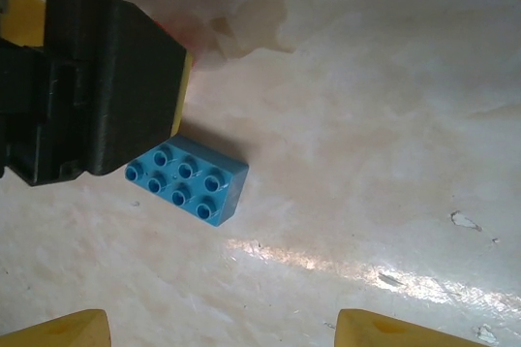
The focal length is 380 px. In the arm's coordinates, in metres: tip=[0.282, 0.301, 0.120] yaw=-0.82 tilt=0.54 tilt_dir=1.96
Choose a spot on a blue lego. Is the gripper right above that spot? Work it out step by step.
Blue lego: at (186, 173)
Spot straight below the gripper: (331, 204)
Offset right in the picture ≈ -0.069 m
Offset up in the picture ≈ 0.012 m
Picture right, in the arm's axes = (cos(yaw), sin(yaw)) = (cos(-0.82), sin(-0.82)) = (0.682, -0.731)
Picture up, in the arm's axes = (-sin(yaw), cos(yaw)) = (0.731, 0.682)
Move = offset right × picture right + offset up × picture up = -0.069 × (0.682, -0.731) + 0.012 × (0.731, 0.682) = (-0.038, 0.059) m
Goal = tip + move = (0.282, 0.301) + (-0.038, 0.059) = (0.244, 0.360) m
Length of the move = √((-0.038)² + 0.059²) = 0.070 m
Lined up (within 0.02 m)? 0.070 ≥ 0.02, so no
